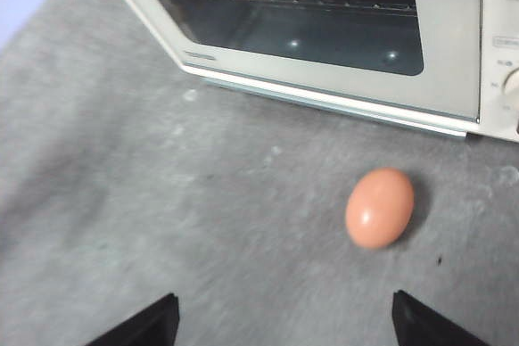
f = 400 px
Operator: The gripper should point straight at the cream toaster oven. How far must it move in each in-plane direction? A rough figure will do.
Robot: Right 10 centimetres / up 6 centimetres.
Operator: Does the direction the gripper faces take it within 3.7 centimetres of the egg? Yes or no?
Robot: No.
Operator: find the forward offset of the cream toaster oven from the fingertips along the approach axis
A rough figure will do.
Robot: ~14 centimetres.
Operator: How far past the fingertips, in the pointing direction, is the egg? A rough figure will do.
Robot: ~15 centimetres.
